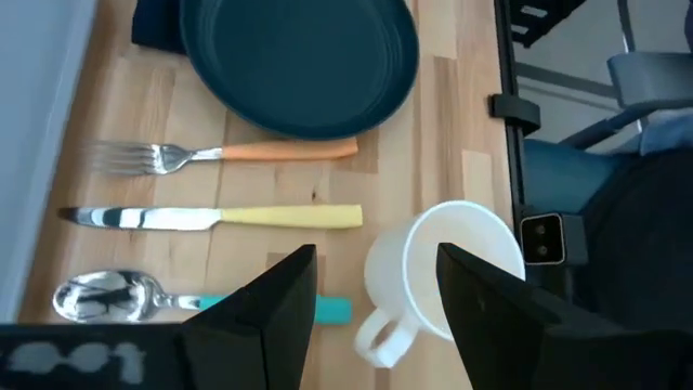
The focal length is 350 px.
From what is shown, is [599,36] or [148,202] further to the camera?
[599,36]

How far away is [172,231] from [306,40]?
0.644ft

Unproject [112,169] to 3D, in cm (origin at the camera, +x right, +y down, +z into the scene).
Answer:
(-17.5, -2.2, 25.7)

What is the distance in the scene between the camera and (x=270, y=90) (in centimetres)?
28.9

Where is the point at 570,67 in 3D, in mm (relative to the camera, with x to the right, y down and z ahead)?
(1043, -618, 1638)

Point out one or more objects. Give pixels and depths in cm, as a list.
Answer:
- mug (421, 265): 30.0 cm
- fork (234, 154): 27.7 cm

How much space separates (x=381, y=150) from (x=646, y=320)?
50.5 cm

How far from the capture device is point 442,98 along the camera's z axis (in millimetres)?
355

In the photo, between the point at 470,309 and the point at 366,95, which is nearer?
the point at 470,309

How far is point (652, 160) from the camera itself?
600 millimetres

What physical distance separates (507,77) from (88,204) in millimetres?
410

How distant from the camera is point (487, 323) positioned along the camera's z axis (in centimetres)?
7.6

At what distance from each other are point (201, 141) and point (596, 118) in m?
1.859

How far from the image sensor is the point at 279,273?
0.082 m

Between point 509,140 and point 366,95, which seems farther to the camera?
point 509,140

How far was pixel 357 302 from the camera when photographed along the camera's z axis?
0.285 meters

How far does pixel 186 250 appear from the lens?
0.259 metres

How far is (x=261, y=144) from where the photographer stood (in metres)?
0.284
